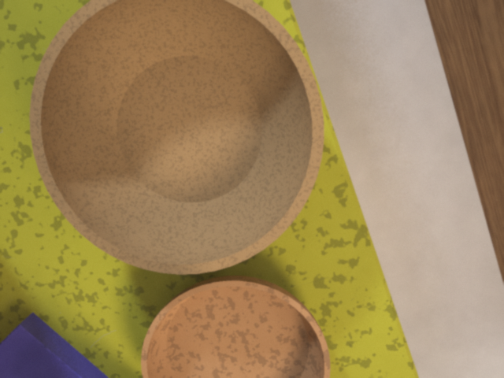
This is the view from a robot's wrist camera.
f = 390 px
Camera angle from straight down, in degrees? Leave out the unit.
12
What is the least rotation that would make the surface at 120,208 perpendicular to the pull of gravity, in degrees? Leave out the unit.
48
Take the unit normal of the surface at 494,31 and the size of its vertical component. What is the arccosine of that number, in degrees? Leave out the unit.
90
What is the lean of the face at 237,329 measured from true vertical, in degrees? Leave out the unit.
90
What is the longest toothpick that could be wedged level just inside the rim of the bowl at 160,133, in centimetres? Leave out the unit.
10.1
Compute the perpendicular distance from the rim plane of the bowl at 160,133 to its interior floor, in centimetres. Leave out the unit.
2.7
